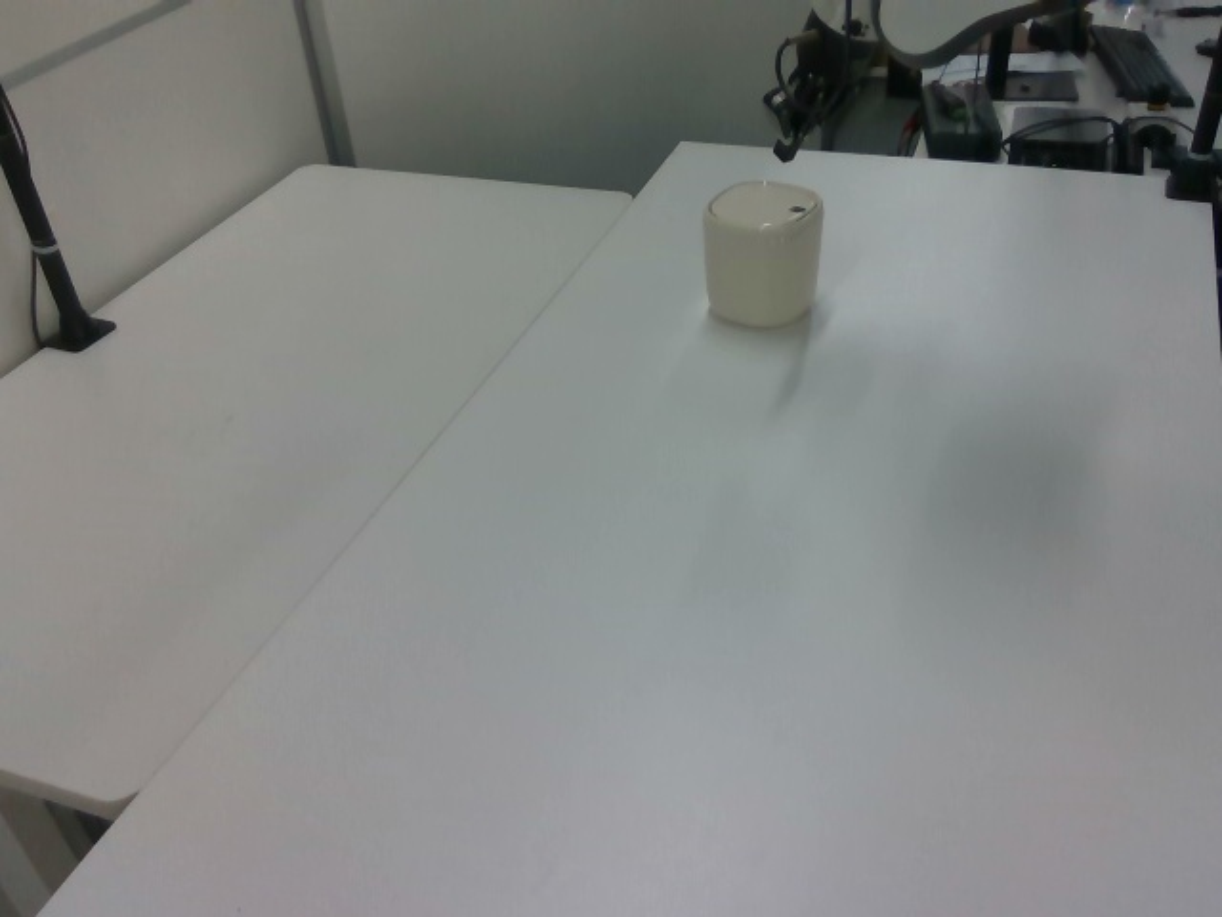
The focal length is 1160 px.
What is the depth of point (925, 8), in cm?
96.9
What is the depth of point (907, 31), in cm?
98.7
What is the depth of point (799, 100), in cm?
120.7
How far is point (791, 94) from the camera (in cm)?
119.7
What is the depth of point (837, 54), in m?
1.15
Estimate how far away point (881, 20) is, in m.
1.00
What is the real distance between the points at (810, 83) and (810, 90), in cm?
1.2
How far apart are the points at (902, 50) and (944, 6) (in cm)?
5.3
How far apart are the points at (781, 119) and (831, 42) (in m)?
0.10
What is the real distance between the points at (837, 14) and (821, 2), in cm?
2.1
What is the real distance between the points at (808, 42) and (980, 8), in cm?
24.0
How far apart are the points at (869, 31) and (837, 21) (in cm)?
3.3
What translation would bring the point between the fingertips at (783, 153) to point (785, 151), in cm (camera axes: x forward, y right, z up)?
-1.7, 0.0, -0.2
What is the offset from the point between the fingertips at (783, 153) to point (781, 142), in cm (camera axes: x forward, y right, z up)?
-2.3, -0.5, 0.7
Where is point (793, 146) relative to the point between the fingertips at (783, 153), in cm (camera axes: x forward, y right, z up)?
-2.5, 0.7, 0.2
